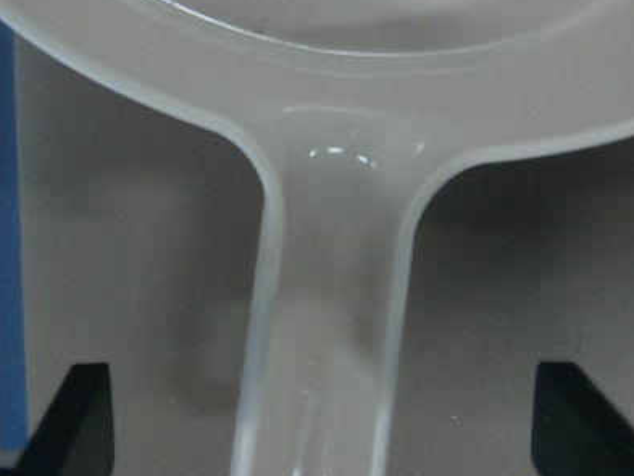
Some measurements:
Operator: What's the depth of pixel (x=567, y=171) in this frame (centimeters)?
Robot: 22.2 centimeters
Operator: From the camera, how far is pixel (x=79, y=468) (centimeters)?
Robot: 12.1 centimeters
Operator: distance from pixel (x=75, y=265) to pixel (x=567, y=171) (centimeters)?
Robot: 14.7 centimeters
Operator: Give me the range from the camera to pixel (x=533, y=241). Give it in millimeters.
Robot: 228 millimeters
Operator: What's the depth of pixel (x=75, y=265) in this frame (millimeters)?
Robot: 223 millimeters
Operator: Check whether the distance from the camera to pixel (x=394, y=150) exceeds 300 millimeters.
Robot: No
